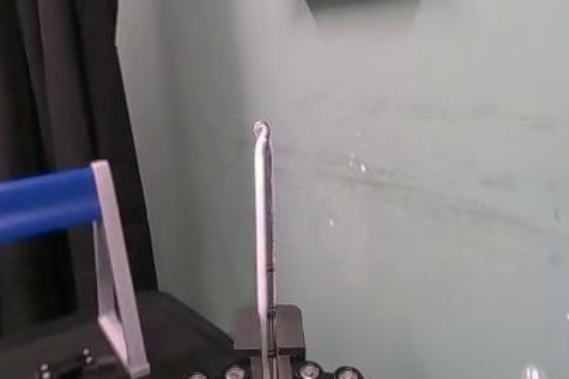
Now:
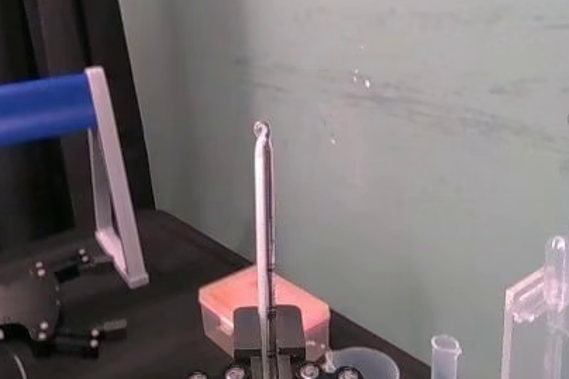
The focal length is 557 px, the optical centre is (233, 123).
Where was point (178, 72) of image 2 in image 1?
[180, 147]
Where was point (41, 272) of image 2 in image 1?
[46, 375]
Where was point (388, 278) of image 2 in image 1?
[388, 361]
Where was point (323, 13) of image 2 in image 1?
[319, 100]
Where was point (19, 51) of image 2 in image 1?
[26, 131]
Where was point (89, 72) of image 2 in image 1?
[94, 166]
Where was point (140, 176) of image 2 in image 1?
[142, 255]
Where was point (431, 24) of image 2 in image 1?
[421, 116]
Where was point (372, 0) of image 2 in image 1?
[365, 91]
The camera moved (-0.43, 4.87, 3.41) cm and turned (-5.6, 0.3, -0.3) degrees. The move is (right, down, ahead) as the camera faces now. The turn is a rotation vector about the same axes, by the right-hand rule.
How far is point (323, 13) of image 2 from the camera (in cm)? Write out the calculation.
In image 1: (319, 100)
Lens distortion: small
With the camera's turn undone = (319, 100) rotated by (5.6, -0.3, 0.3) degrees = (317, 46)
Parallax in y = 46 - 13 = 33 px
Pixels from centre = 46 - 123 = -77 px
Depth = (focal length * move down - pixels from centre * move ahead) / parallax = (557 * 4.87 - (-77) * 3.41) / 33 = (2712.59 - (-262.57)) / 33 = 2975.16 / 33 = 90.2 cm
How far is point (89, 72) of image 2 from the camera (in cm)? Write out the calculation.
In image 1: (94, 166)
Lens distortion: small
With the camera's turn undone = (94, 166) rotated by (5.6, -0.3, 0.3) degrees = (91, 111)
Parallax in y = 111 - 72 = 39 px
Pixels from centre = 111 - 123 = -12 px
Depth = (focal length * move down - pixels from centre * move ahead) / parallax = (557 * 4.87 - (-12) * 3.41) / 39 = (2712.59 - (-40.92)) / 39 = 2753.51 / 39 = 70.6 cm
